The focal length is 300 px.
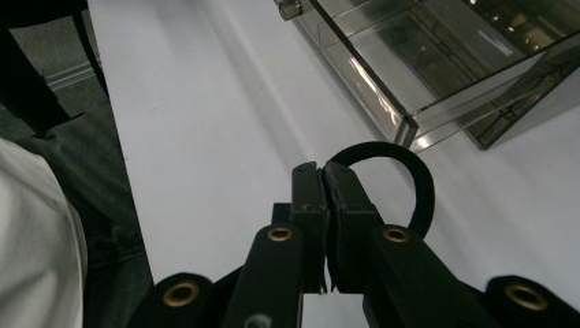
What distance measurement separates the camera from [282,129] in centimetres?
22.5

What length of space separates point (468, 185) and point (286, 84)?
0.15 meters

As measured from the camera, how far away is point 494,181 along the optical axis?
7.63 inches

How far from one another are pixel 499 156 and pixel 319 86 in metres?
0.14

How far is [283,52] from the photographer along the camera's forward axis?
26.0 cm

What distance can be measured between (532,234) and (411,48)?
0.496ft

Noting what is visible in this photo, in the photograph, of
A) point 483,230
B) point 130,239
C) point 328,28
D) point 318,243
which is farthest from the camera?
point 130,239

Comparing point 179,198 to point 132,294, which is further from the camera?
point 132,294

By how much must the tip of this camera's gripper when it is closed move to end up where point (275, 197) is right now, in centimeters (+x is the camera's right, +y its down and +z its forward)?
(-1.8, 1.6, 8.9)

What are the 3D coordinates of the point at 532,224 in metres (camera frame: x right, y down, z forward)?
(0.148, 0.037, 0.180)

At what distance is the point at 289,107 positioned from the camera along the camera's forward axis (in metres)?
0.23

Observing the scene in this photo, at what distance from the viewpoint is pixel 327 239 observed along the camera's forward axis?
8.0 cm

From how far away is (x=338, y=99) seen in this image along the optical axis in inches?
9.18

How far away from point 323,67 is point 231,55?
0.270 feet

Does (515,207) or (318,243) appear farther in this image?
(515,207)

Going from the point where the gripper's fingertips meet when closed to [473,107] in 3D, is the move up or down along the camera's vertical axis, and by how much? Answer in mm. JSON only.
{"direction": "up", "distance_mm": 33}

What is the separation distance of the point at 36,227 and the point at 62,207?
4.0 cm

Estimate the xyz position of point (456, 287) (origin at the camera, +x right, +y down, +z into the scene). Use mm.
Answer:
(29, 22, 52)

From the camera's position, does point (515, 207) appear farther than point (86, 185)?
No

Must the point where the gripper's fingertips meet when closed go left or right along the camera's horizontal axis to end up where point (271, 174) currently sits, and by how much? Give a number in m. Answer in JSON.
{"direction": "left", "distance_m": 0.022}

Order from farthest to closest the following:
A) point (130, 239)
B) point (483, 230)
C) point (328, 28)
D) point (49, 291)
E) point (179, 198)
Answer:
point (130, 239) → point (49, 291) → point (179, 198) → point (483, 230) → point (328, 28)

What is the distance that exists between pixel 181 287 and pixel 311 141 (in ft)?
0.56

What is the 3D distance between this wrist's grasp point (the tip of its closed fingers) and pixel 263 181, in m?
0.10

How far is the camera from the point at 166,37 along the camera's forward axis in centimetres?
28.0

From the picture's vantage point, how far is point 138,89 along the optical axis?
253 mm

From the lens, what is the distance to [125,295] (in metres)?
0.29

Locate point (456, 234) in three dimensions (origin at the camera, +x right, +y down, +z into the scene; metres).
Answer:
(0.102, 0.043, 0.181)
